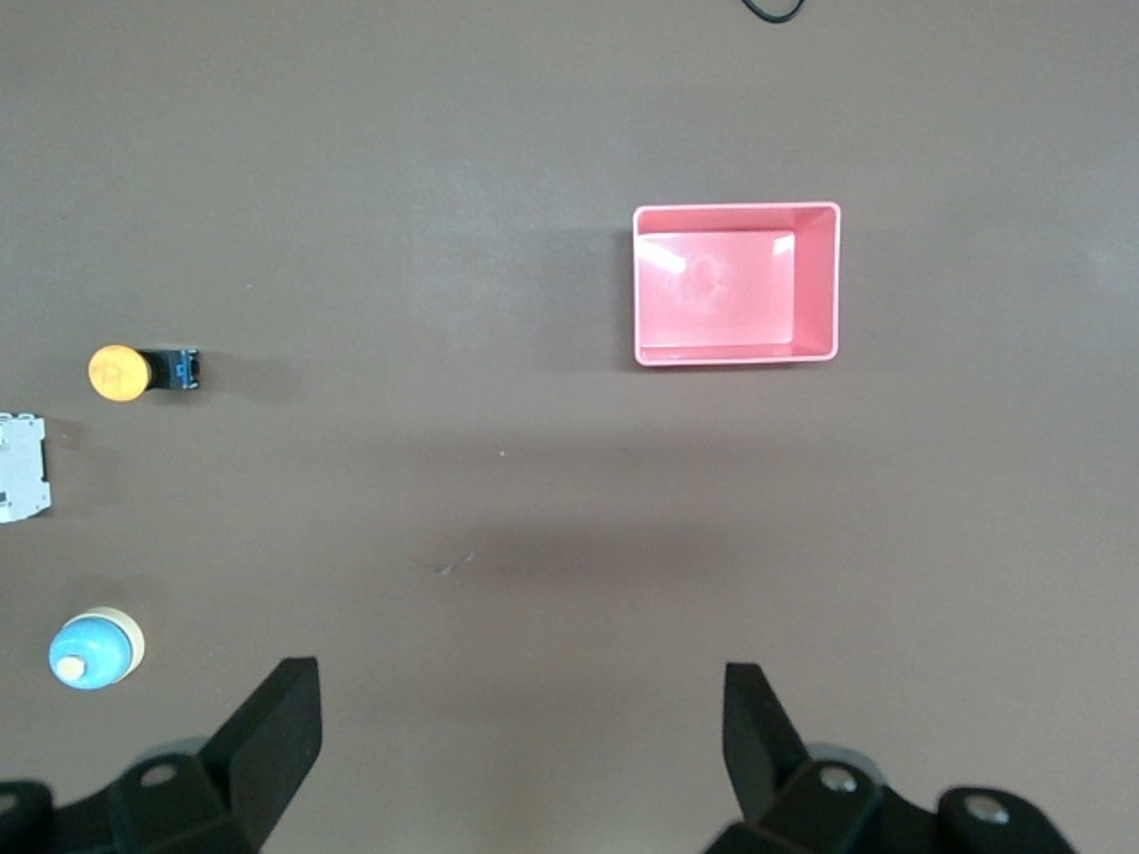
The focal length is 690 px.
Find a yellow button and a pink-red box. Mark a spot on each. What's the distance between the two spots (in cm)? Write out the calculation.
Yellow button: at (121, 370), depth ~ 46.8 cm
Pink-red box: at (737, 285), depth ~ 54.7 cm
Offset in the image plane ~ 44.6 cm
Depth offset = 54.7 - 46.8 = 7.9 cm
Straight-line distance = sqrt(offset in the image plane**2 + depth offset**2) = sqrt(44.6**2 + 7.9**2) = 45.3 cm
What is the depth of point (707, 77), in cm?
52.6
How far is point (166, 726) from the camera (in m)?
0.59
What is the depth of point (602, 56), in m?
0.52
